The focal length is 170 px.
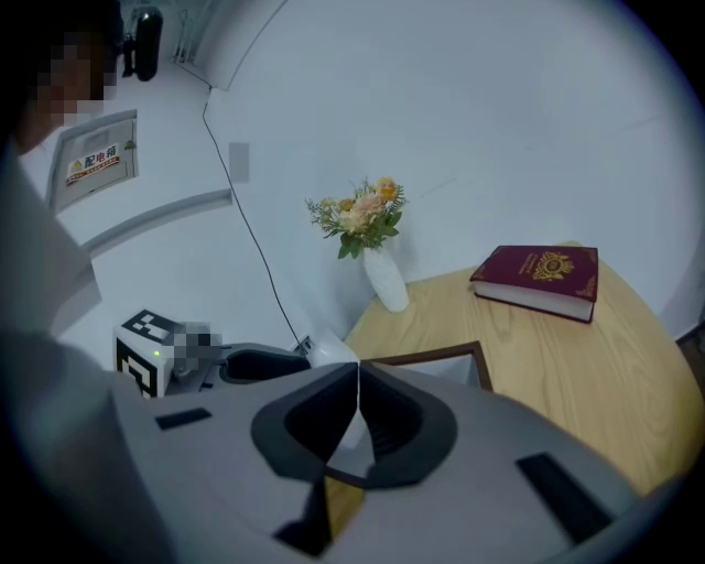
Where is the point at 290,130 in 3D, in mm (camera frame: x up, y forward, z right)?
(544, 461, -234)

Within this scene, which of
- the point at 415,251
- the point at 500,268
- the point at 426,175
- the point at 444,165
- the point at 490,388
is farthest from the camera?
the point at 415,251

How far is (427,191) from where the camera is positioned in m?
0.362

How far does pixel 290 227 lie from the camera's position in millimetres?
672

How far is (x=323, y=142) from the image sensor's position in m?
0.432

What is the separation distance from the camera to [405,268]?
19.11 inches

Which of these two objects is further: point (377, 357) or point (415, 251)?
point (415, 251)

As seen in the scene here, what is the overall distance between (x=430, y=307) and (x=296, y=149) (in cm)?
66.4

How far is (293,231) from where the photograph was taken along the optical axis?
67.3cm

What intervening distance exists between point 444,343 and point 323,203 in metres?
0.377

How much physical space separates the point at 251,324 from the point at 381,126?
2.821ft

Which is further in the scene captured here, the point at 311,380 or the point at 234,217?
the point at 234,217

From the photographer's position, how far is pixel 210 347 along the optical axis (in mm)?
140

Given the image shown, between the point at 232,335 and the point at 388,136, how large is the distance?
886mm

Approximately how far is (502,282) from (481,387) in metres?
0.217

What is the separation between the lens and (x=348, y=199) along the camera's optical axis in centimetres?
34.9

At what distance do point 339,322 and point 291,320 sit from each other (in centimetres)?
24.1

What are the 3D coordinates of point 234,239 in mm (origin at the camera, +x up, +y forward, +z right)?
(186, 655, -553)

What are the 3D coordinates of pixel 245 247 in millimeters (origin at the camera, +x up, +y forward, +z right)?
(154, 691, -513)

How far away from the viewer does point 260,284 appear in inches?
28.42

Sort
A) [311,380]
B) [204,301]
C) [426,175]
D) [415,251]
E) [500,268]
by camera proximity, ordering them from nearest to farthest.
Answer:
1. [311,380]
2. [500,268]
3. [426,175]
4. [415,251]
5. [204,301]

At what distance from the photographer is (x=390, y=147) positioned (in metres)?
0.354

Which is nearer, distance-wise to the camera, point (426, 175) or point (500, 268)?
point (500, 268)
